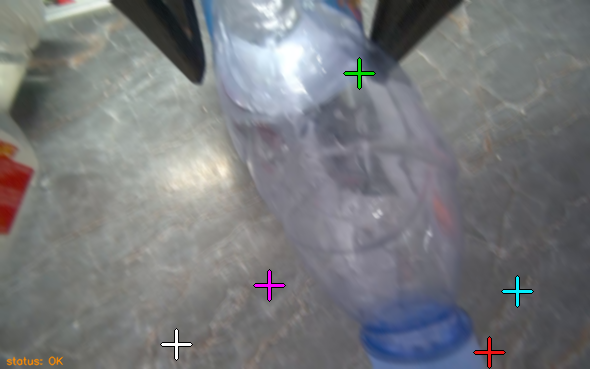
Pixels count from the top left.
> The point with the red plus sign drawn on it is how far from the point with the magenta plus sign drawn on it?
Just about 0.101 metres.
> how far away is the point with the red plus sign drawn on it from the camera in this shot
Approximately 0.091 metres.
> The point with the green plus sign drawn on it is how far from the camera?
It's about 0.069 metres away.
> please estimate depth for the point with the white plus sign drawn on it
Somewhere near 0.091 metres.
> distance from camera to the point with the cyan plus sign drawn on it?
Approximately 0.098 metres.
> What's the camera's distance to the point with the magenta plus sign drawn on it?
It's roughly 0.097 metres from the lens.
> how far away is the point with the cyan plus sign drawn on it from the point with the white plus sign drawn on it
About 0.157 metres, straight-line.
